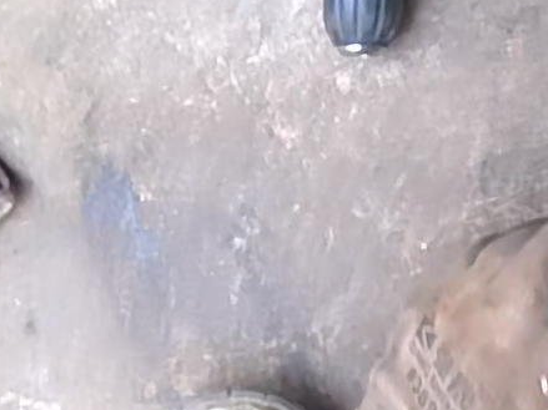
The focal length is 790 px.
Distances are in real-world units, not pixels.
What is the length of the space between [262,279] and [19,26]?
202mm

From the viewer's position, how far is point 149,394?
0.472 meters

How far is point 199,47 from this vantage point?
1.424 feet

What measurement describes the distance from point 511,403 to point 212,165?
237 mm

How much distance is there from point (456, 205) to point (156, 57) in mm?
184

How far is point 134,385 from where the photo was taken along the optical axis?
0.473 metres

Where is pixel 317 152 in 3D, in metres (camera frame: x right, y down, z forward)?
(0.024, -0.029, 0.434)

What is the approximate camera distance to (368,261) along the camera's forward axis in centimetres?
44.0

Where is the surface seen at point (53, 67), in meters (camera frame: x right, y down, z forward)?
(-0.127, -0.079, 0.447)

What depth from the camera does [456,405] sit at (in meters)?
0.259

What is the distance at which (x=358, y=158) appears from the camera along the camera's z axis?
432mm

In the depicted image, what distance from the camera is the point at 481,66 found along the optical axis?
16.35 inches

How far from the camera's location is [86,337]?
0.473 meters

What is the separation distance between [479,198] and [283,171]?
0.350ft

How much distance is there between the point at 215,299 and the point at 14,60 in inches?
7.09

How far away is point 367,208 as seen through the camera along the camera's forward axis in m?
0.436

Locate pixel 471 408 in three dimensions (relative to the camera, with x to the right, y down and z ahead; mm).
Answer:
(62, 63, 255)

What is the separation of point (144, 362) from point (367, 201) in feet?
0.528
